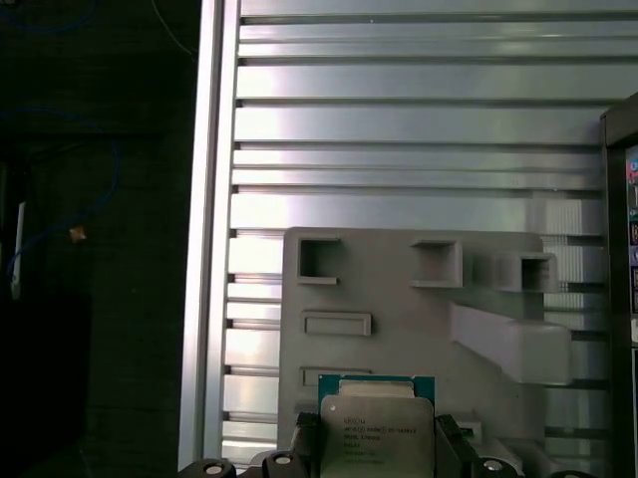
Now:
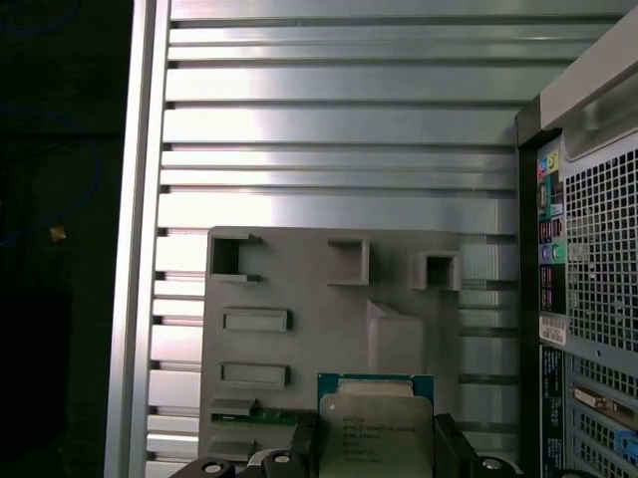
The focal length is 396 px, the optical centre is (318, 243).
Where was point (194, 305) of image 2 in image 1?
[270, 308]
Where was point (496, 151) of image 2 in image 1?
[580, 151]
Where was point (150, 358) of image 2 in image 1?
[223, 363]
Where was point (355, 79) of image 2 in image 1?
[432, 77]
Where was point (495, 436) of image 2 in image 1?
[582, 442]
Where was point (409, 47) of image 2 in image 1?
[487, 44]
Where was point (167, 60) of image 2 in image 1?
[238, 57]
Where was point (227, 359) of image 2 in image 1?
[308, 364]
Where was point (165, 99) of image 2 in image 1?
[236, 97]
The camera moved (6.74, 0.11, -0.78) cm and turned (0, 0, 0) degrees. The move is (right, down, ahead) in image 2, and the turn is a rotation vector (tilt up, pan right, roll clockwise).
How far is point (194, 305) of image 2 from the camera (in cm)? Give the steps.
Same point in image 1: (270, 308)
Lens distortion: small
With the camera's turn undone = (270, 308) rotated by (0, 0, 0) degrees = (270, 308)
Disparity in x = 270 − 194 = 76 px
Pixels from centre = 270 − 318 = -48 px
Depth = (focal length × move right − pixels from centre × move ahead) / disparity = (396 × 6.74 − (-48) × (-0.78)) / 76 = (2669.04 − 37.44) / 76 = 2631.6 / 76 = 34.6 cm
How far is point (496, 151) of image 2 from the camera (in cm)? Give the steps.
Same point in image 1: (580, 151)
Lens distortion: small
With the camera's turn undone = (580, 151) rotated by (0, 0, 0) degrees = (580, 151)
Disparity in x = 580 − 496 = 84 px
Pixels from centre = 580 − 318 = 262 px
Depth = (focal length × move right − pixels from centre × move ahead) / disparity = (396 × 6.74 − 262 × (-0.78)) / 84 = (2669.04 − (-204.36)) / 84 = 2873.4 / 84 = 34.2 cm
